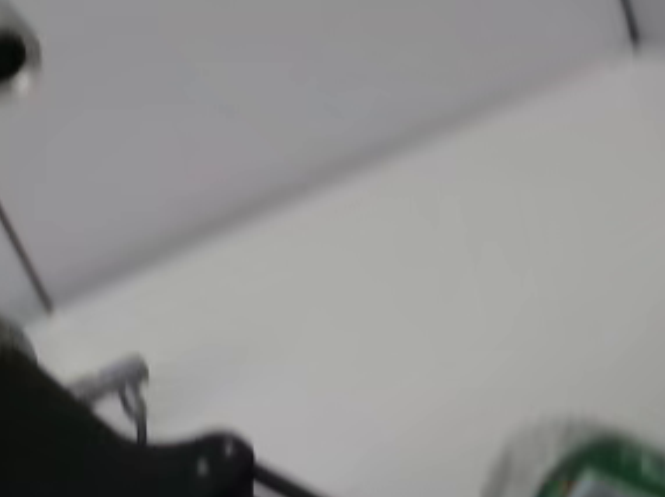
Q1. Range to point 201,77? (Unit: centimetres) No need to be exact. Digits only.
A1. 84

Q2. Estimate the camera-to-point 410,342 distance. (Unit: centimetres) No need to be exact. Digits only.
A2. 65

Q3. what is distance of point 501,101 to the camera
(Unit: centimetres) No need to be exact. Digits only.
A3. 90

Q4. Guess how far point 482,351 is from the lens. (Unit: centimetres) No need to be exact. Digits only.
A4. 62

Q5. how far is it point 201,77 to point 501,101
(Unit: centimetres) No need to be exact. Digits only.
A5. 19

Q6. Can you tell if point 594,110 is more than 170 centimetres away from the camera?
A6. Nope

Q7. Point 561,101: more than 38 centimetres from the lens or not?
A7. Yep

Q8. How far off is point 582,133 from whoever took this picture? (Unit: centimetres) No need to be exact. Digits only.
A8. 81

